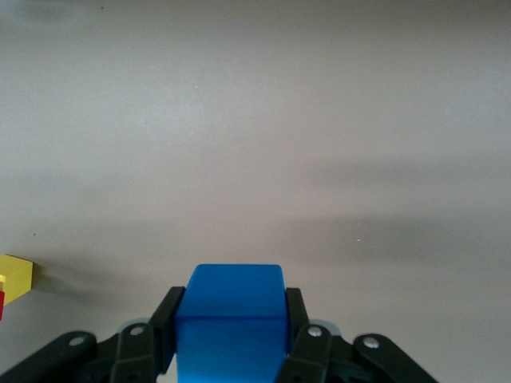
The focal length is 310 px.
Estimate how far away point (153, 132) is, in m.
0.410
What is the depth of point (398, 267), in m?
0.412
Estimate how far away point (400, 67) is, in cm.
36.4
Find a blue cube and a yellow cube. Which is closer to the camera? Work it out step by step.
Blue cube: at (231, 322), depth ≈ 13.0 cm
Yellow cube: at (14, 277), depth ≈ 44.0 cm
Compare the depths: 13.0 < 44.0
Answer: blue cube
